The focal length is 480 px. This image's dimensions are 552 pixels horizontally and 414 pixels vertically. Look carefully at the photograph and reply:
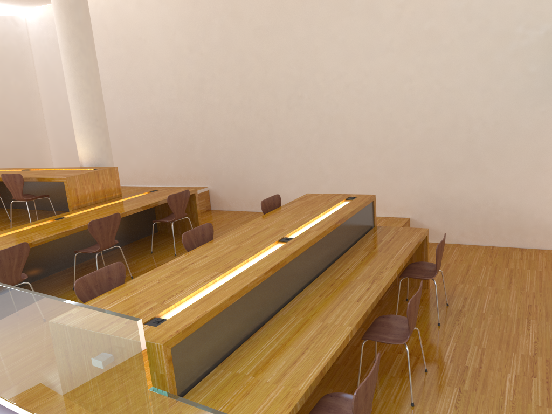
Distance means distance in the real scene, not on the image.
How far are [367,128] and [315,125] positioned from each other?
73 cm

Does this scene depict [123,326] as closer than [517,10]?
Yes

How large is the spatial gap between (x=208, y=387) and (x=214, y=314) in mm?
350

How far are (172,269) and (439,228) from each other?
3.98 meters

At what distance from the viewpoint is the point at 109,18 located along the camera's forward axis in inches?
305

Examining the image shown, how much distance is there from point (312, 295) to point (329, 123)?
3585mm

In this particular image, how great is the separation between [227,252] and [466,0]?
405 centimetres

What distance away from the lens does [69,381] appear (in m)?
2.40

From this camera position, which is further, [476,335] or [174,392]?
[476,335]

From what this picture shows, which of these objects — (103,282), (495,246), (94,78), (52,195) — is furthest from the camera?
(52,195)

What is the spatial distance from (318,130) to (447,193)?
1.86m

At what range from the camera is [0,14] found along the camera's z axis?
8.40 metres

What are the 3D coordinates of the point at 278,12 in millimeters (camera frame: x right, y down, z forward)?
(32, -2584, 6358)

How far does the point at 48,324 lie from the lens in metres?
2.39

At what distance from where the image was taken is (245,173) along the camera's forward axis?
720cm

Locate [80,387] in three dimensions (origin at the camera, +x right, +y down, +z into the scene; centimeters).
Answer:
(-96, 89, 236)

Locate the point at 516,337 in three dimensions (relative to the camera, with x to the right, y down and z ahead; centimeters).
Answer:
(185, 100, 367)

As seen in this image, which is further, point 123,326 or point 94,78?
point 94,78

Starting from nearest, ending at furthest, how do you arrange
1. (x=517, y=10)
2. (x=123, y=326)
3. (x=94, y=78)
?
(x=123, y=326)
(x=517, y=10)
(x=94, y=78)

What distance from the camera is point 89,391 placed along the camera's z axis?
232 centimetres

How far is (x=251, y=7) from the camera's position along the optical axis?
6.52 metres

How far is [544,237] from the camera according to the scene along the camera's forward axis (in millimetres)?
5462

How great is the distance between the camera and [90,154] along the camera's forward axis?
623 cm
